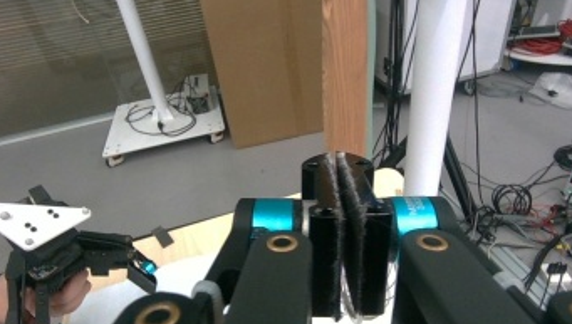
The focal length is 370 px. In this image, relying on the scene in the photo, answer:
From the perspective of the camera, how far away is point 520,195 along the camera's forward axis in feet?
4.47

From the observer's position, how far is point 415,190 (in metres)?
0.20

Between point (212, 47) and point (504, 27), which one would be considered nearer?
point (212, 47)

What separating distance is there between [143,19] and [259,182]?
1.25m

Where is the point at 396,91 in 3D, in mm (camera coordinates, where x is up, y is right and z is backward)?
(255, 402, -1315)

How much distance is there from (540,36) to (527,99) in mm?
516

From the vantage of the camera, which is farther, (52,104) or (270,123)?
(52,104)

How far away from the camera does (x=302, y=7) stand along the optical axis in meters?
1.66

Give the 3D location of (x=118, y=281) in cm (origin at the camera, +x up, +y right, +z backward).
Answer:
(-17.9, -25.2, -55.0)

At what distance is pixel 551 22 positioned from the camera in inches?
91.61

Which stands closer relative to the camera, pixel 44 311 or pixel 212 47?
pixel 44 311

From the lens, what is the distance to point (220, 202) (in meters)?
1.64

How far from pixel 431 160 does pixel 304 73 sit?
170.6cm

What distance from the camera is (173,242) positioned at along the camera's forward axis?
24.61 inches

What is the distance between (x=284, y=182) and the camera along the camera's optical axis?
170.8cm

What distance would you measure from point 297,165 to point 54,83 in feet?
5.48

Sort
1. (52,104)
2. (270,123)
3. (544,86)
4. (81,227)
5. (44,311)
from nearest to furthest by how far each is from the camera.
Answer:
(44,311) → (81,227) → (270,123) → (544,86) → (52,104)

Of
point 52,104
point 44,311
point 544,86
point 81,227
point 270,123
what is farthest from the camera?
point 52,104

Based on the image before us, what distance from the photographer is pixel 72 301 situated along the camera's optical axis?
0.39 m

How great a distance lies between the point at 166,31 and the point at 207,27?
74.7cm

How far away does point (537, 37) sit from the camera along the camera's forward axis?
225.7 cm

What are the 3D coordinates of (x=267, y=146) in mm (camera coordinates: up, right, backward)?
(80, -97, -1966)

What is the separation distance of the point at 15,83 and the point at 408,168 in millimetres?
2725
